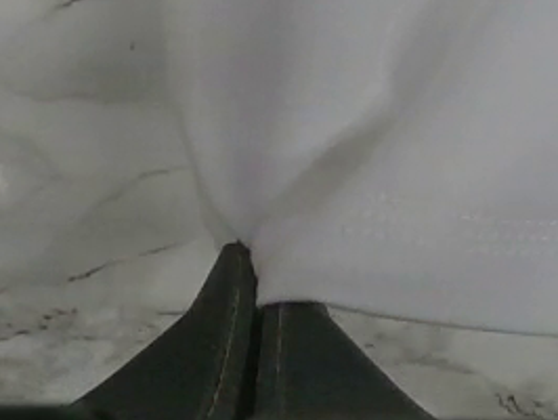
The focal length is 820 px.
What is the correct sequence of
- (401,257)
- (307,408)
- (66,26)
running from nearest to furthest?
(307,408)
(66,26)
(401,257)

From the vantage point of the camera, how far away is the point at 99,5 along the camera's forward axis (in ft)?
0.621

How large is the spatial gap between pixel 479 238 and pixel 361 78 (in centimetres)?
5.5

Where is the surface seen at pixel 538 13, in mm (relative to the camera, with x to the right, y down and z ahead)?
(65, -49, 202)

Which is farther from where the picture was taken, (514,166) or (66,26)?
(514,166)

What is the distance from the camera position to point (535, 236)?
220mm

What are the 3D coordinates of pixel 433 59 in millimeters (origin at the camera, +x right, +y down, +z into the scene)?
(38, -37, 200)

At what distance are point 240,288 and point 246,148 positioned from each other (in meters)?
0.080

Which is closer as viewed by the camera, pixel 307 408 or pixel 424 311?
pixel 307 408

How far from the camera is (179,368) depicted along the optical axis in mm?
91

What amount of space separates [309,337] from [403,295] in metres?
0.119

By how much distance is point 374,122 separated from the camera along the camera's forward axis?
0.201 metres

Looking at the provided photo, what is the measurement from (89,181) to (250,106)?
0.044 meters

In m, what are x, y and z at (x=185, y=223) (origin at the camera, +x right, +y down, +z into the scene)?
(-0.023, 0.003, 0.208)

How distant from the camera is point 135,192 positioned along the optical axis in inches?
8.02

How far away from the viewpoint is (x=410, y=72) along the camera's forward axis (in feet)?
0.656

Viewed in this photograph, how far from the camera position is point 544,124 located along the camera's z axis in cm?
21.0

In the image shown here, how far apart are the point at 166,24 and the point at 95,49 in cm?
1.8

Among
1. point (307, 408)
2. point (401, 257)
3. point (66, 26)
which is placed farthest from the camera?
point (401, 257)

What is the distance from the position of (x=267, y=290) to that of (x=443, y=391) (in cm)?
13.3

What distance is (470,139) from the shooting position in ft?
0.686

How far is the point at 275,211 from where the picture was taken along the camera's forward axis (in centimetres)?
19.6
